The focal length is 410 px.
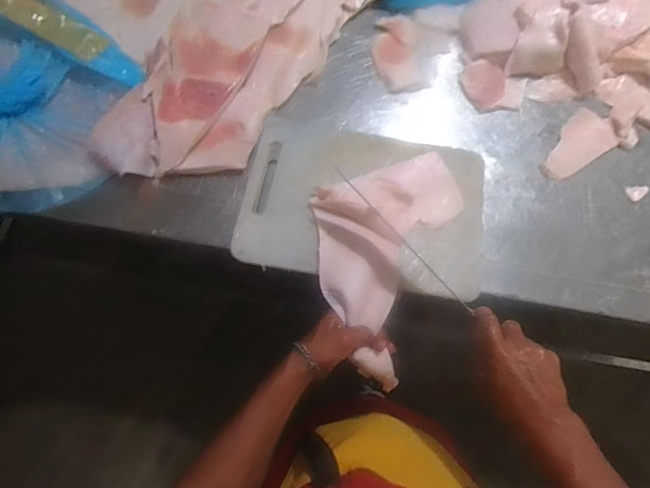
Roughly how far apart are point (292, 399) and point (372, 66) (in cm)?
52.6

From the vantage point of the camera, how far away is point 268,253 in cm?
56.9

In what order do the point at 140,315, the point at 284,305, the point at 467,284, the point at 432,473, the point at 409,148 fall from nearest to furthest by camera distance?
1. the point at 432,473
2. the point at 467,284
3. the point at 409,148
4. the point at 140,315
5. the point at 284,305

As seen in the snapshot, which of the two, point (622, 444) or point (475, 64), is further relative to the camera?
point (622, 444)

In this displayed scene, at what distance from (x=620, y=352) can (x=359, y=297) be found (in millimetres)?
1100

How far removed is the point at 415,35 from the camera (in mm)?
697

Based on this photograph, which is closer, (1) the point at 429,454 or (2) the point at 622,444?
(1) the point at 429,454

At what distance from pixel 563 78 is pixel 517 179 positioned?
19.4cm

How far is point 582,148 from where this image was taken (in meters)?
0.64

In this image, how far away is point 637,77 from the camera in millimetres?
660

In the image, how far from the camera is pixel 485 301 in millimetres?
1241

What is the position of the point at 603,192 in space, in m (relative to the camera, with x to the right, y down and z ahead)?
(0.429, -0.080, 0.635)

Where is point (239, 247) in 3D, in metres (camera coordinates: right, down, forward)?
(-0.118, 0.005, 0.565)

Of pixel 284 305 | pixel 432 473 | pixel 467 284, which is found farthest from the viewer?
pixel 284 305

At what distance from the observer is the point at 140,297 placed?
1053mm

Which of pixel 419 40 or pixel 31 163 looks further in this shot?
pixel 419 40

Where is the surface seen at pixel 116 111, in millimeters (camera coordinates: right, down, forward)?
(-300, -191, 593)

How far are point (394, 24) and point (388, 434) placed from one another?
0.65m

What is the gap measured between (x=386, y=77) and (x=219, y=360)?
92.1 cm

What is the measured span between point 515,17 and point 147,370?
46.25 inches

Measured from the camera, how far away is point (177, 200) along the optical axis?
59.8cm

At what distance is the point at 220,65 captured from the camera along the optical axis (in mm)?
615

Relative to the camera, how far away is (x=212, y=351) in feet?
3.98
